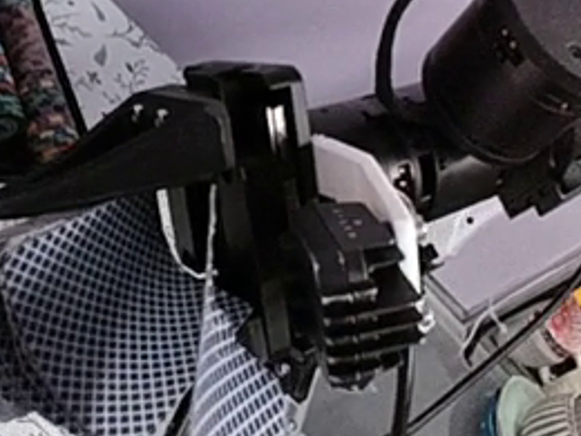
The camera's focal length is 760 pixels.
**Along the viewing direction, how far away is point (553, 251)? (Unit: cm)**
Around 84 cm

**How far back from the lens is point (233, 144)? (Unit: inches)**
Around 9 in

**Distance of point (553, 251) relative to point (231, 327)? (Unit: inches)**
Around 27 in

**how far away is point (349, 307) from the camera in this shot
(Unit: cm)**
Around 17 cm

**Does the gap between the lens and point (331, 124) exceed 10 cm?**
Yes

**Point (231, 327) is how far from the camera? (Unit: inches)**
Around 10 in

